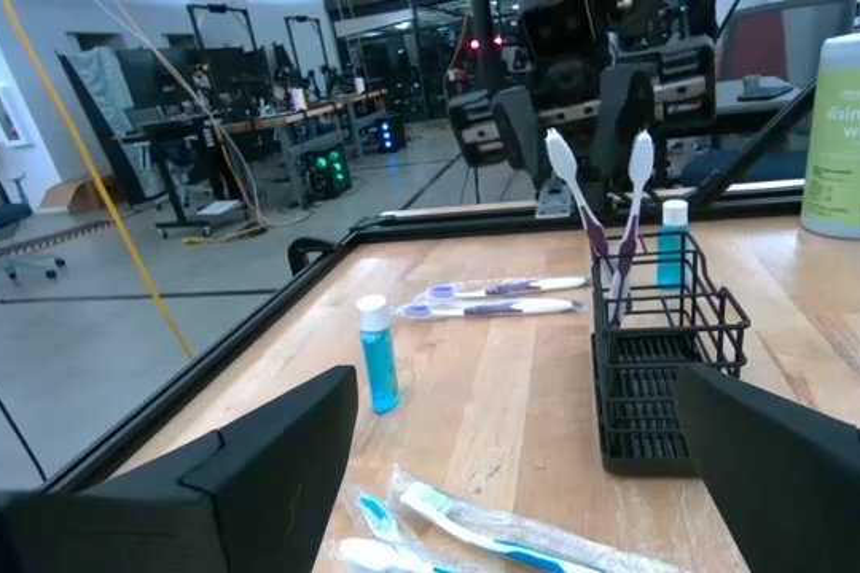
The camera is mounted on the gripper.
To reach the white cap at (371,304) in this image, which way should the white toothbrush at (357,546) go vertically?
Up.
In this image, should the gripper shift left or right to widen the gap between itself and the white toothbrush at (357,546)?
Right.
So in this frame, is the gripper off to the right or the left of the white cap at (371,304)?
Right.
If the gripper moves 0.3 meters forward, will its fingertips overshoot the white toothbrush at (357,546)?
Yes.
